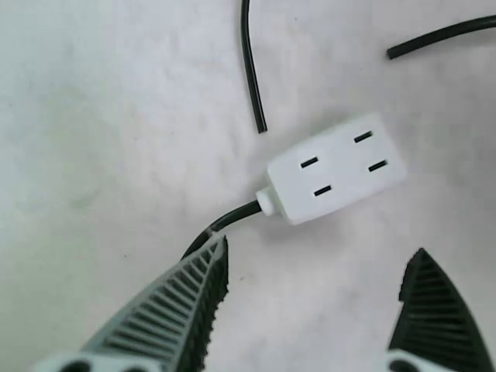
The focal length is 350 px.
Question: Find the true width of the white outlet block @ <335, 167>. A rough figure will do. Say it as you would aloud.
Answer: Three centimetres.

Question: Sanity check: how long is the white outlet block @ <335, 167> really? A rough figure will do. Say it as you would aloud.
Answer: Six centimetres.

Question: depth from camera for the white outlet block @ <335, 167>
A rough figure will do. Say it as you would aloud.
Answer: Thirteen centimetres.

